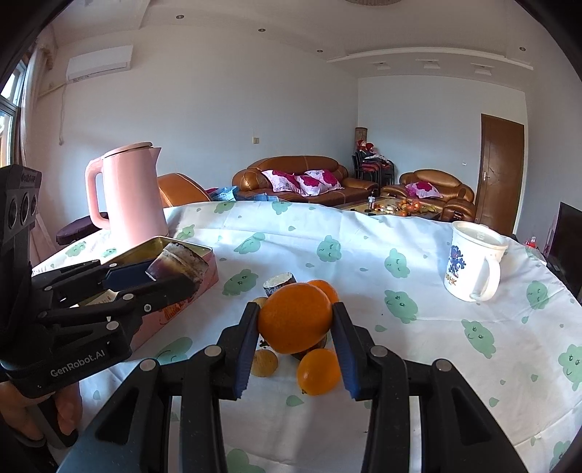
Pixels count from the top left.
Side to side, the width of the orange at x=295, y=316 is about 3.8 cm.
Of the pair the white mug at x=477, y=248 and the orange at x=295, y=316, the one farther out is the white mug.
